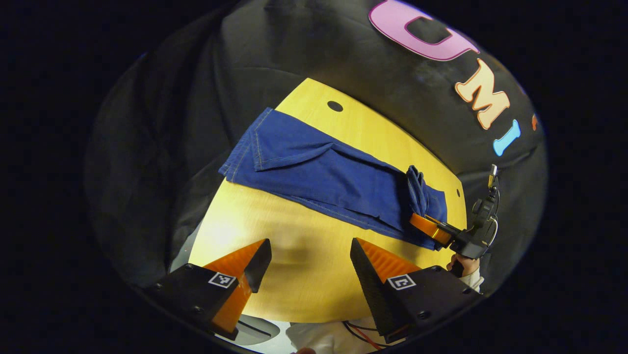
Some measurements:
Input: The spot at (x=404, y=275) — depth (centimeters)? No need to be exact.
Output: 6 cm
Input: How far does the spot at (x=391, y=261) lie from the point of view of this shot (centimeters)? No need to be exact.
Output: 9 cm
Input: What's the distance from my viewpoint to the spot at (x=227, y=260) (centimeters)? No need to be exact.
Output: 8 cm
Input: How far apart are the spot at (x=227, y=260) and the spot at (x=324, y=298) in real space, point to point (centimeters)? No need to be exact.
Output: 11 cm
